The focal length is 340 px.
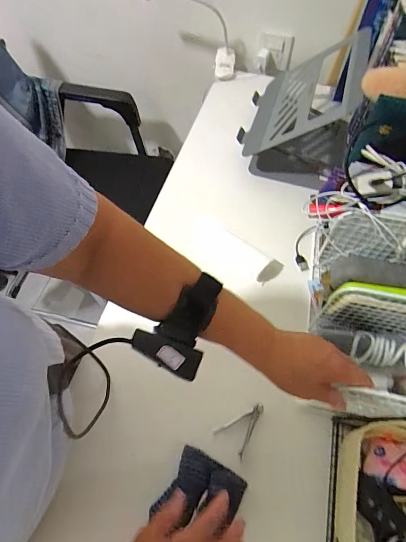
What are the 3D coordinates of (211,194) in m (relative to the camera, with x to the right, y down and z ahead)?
(0.019, -0.168, 0.737)

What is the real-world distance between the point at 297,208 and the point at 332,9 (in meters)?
0.64

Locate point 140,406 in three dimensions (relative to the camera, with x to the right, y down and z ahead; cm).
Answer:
(-9.3, 20.0, 49.8)

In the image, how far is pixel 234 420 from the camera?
47.0 cm

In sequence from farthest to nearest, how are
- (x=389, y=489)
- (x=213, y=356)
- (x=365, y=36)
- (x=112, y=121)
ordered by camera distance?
(x=112, y=121), (x=365, y=36), (x=213, y=356), (x=389, y=489)

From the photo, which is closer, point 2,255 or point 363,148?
point 2,255

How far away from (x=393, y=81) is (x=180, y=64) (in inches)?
30.19

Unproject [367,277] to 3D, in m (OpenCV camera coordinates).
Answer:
(0.225, 0.009, 0.461)

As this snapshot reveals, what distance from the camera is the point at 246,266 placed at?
1.884 feet

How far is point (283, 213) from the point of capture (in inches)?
28.76

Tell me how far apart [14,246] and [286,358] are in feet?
0.84

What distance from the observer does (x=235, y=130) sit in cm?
68.6

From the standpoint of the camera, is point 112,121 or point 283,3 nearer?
point 283,3

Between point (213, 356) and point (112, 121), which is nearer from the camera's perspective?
point (213, 356)

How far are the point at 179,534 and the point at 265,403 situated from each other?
20.5 centimetres

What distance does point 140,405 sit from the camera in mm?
499

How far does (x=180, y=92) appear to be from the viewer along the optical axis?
3.611 ft

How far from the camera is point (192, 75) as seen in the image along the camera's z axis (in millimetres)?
1041

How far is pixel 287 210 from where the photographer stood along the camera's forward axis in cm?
72.7

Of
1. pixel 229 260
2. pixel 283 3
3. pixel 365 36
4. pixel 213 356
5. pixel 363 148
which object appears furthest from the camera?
pixel 283 3

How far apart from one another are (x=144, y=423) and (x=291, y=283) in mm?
320

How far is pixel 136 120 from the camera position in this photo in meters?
1.09

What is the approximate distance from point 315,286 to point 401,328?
0.459 feet
